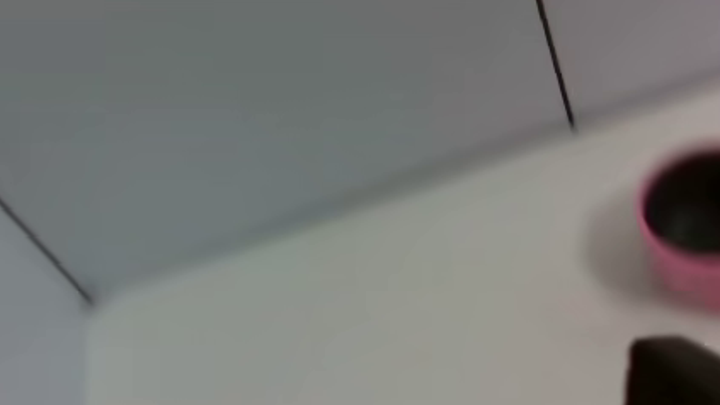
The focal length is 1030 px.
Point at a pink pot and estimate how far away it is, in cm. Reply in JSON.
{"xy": [700, 198], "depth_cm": 62.9}
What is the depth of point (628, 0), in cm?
67.5
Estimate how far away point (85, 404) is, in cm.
77.8
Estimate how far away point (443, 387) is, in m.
0.671
